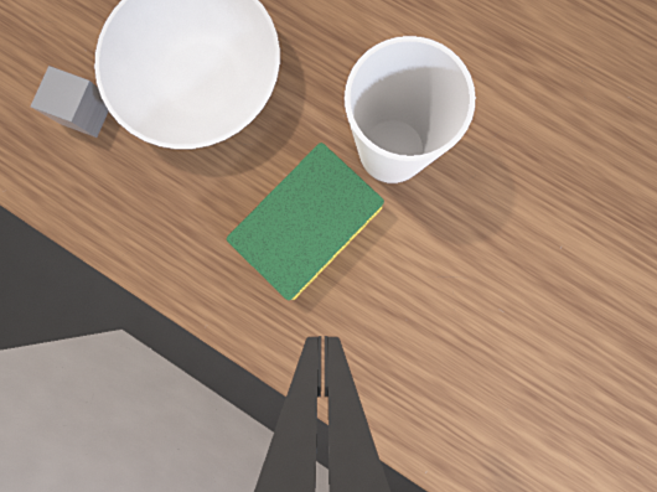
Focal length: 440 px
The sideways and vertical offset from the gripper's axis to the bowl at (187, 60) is one hundred ten millimetres to the left and sixty-five millimetres up.
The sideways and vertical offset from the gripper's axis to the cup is sixty-two millimetres to the right and thirty-seven millimetres up.
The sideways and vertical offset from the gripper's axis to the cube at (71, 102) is one hundred eighty-six millimetres to the left and thirty-nine millimetres up.
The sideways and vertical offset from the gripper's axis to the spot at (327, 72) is four millimetres to the right and fifty-six millimetres up.
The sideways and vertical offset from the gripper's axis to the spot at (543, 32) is one hundred seventy-nine millimetres to the right and eighty-four millimetres up.
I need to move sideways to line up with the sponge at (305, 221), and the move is fourteen millimetres to the left.
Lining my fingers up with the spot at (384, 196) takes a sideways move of forty-eight millimetres to the right.
